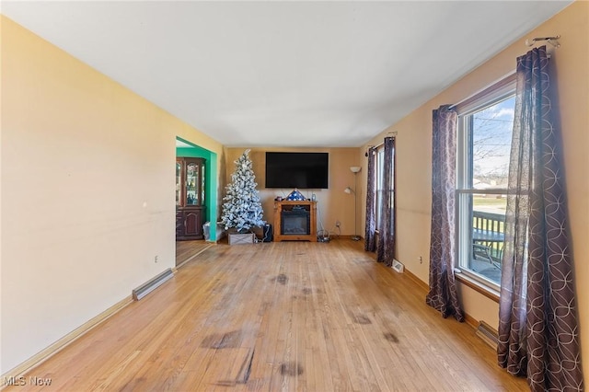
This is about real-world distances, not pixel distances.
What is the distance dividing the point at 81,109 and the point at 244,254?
3.57 meters

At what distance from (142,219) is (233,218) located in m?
2.96

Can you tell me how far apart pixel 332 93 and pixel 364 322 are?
2.51 meters

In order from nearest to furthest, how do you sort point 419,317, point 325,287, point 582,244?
point 582,244 → point 419,317 → point 325,287

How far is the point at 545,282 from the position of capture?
1.53 m

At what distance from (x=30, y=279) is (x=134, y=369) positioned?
102cm

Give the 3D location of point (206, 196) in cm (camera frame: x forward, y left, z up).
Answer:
(652, 236, -1)

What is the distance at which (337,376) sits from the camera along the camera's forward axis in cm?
170

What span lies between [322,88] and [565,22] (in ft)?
6.03

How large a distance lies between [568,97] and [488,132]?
0.85m

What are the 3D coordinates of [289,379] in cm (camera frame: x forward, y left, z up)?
(168, 3, -127)

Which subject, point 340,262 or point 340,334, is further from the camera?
point 340,262

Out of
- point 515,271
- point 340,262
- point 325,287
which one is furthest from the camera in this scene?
point 340,262

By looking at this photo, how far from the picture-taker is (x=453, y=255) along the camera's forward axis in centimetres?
259

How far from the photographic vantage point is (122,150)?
8.95ft

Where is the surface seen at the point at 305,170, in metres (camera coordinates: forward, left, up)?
(6.66, -0.29, 0.69)

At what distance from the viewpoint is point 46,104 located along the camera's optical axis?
74.9 inches

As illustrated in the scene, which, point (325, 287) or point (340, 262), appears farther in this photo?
point (340, 262)

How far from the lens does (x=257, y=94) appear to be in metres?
2.89

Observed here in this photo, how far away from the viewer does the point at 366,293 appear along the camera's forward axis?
3.11 m

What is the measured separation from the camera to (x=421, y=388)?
1.61m

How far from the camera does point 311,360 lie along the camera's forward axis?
6.13 ft

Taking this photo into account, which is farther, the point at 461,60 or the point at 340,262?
the point at 340,262
